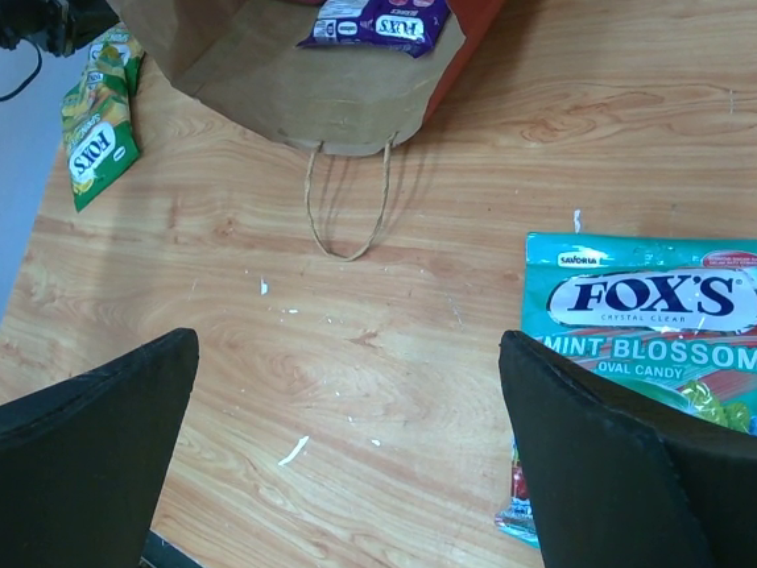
- Between the teal packet at (x=683, y=322) and the purple packet at (x=379, y=12), which sits closer to the tool tip?
- the teal packet
